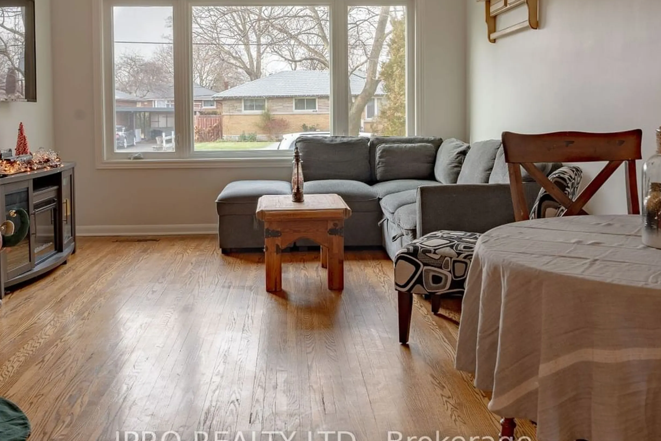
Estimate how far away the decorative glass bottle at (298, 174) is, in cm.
409.8
